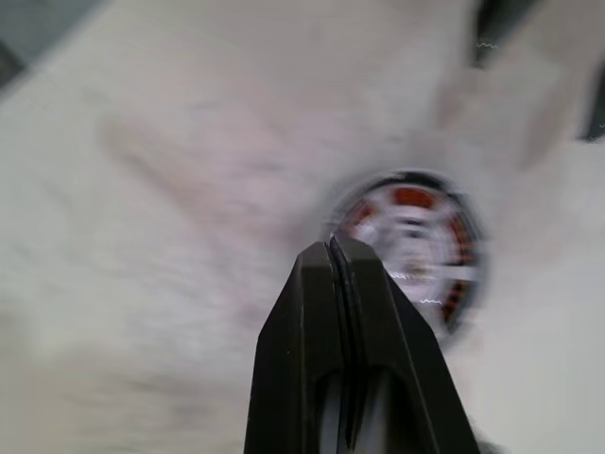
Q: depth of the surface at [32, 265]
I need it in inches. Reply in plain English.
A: The depth is 6.2 in.
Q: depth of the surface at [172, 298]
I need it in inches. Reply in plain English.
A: The depth is 7.0 in.
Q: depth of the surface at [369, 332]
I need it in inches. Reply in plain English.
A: The depth is 2.5 in.
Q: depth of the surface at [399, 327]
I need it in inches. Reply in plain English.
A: The depth is 2.5 in.
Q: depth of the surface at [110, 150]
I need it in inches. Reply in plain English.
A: The depth is 6.4 in.
